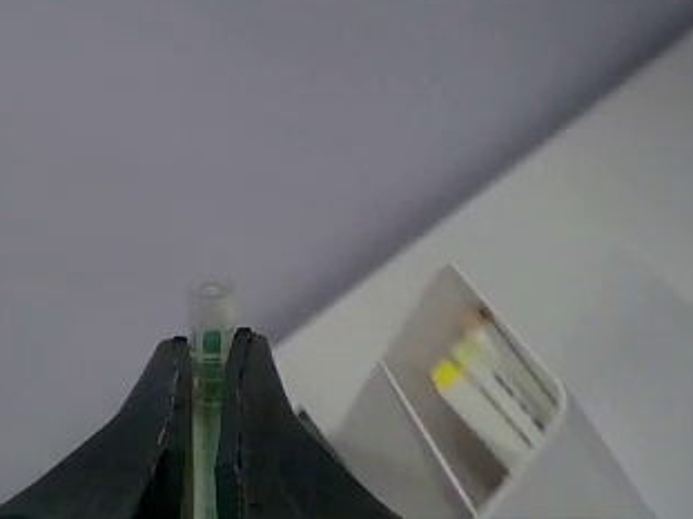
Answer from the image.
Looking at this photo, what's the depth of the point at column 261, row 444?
9.6 centimetres
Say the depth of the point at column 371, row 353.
54.6 centimetres
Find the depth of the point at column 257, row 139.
54.6 centimetres
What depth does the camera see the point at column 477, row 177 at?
60.6 centimetres
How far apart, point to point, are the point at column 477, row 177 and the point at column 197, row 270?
19.9 centimetres
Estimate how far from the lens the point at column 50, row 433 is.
61.8 centimetres
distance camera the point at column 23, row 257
54.0 centimetres
